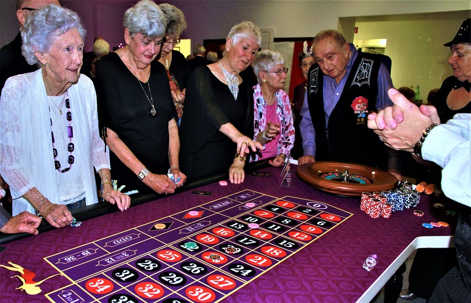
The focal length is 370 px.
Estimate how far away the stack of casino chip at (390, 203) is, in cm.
198.3
